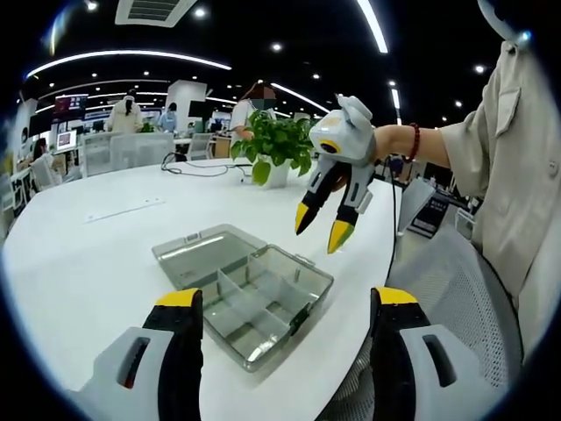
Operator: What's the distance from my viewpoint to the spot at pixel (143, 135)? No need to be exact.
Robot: roughly 80 cm
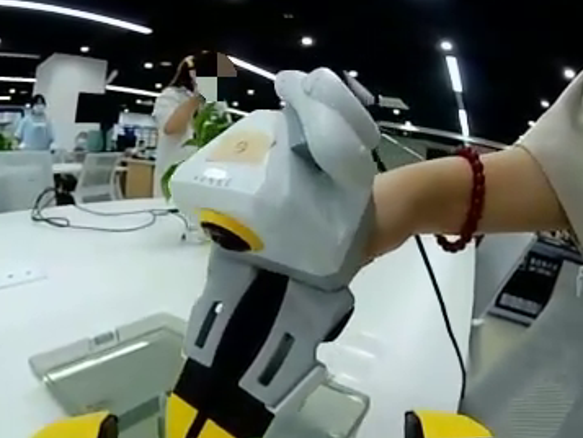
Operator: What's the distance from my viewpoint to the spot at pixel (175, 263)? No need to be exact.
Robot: roughly 60 cm
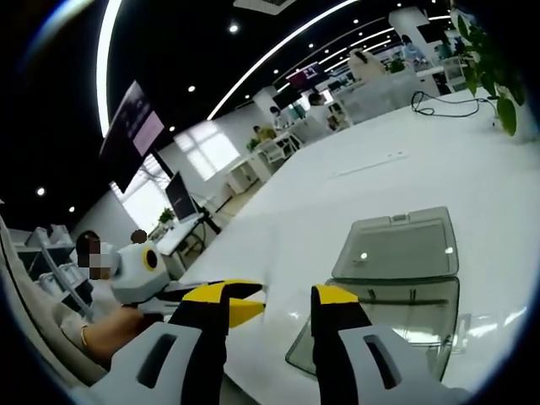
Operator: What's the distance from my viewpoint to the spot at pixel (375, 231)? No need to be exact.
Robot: roughly 24 cm
